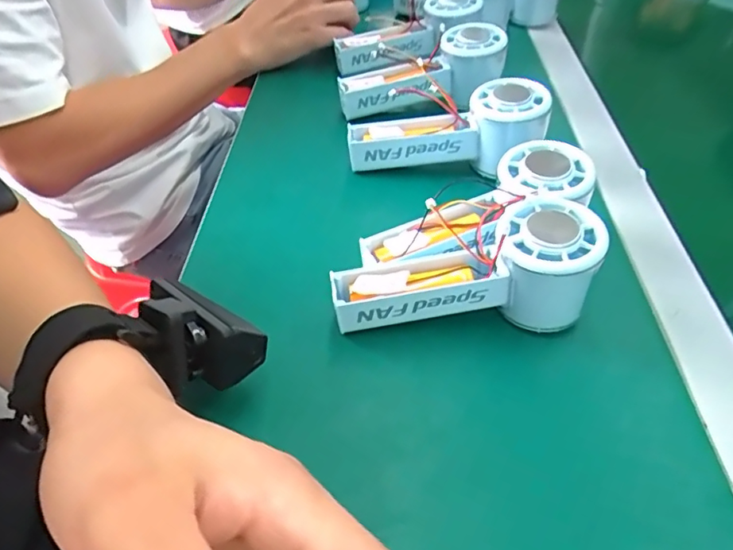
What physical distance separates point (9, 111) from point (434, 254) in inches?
14.74

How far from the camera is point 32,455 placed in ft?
1.280

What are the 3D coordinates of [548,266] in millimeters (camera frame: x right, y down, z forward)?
(92, -4, 267)

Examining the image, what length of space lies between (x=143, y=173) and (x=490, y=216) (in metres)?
0.528

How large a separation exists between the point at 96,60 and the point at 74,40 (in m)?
0.029

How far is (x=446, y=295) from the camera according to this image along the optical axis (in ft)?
0.959

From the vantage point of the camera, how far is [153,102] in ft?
1.880

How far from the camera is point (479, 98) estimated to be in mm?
397

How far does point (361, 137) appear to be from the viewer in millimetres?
413

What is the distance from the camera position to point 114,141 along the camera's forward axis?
59.2cm

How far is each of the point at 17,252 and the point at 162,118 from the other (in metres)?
0.328

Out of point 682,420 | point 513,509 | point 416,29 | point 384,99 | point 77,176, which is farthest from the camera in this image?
point 77,176

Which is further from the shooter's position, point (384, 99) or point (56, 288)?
point (384, 99)

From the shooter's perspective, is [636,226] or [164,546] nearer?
[164,546]

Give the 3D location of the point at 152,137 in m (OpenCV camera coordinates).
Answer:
(-0.239, -0.153, 0.590)

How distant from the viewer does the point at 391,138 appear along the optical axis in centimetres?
40.1

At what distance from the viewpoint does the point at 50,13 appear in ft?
1.508

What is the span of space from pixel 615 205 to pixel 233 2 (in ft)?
2.742

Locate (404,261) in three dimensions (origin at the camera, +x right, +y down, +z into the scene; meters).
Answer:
(0.022, -0.008, 0.304)

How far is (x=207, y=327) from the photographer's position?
24.7cm

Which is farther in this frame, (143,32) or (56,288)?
(143,32)

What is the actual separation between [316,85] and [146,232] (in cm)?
31.6

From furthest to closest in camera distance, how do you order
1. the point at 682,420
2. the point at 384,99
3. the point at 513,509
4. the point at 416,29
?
the point at 416,29 > the point at 384,99 > the point at 513,509 > the point at 682,420
